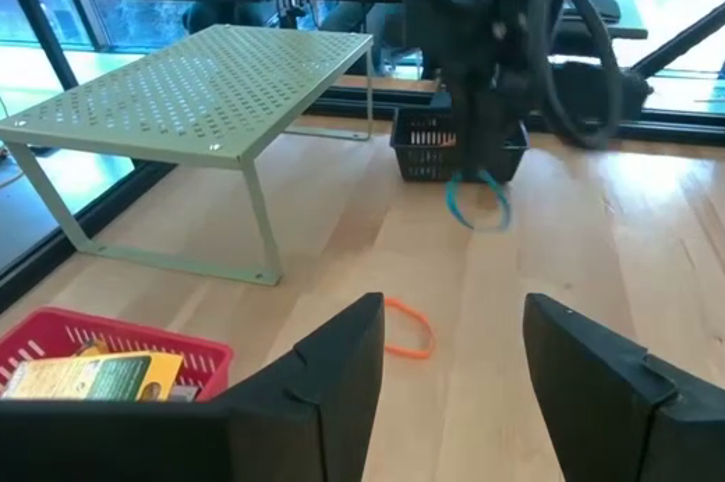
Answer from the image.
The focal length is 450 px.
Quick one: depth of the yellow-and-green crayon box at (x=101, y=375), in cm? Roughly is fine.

About 26 cm

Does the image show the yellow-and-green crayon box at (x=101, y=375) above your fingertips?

No

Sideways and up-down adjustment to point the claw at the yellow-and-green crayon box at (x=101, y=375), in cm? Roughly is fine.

19 cm to the left, 11 cm down

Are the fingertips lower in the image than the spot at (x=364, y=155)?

Yes

